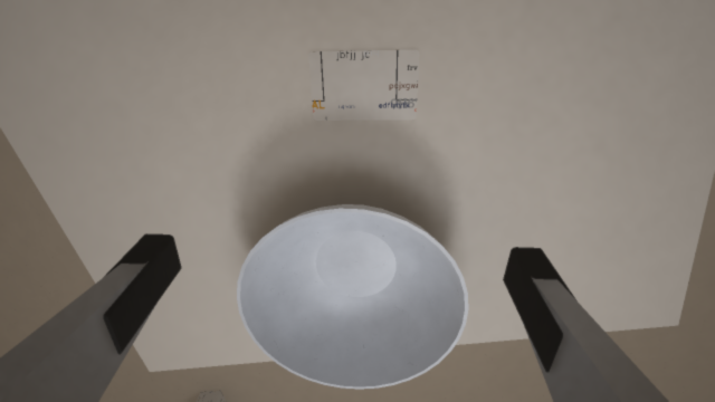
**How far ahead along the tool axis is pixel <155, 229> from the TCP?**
about 21.9 centimeters

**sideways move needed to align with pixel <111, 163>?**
left: 23.1 centimeters

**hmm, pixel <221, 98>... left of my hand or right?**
left

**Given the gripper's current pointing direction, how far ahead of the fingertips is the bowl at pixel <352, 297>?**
about 20.6 centimeters

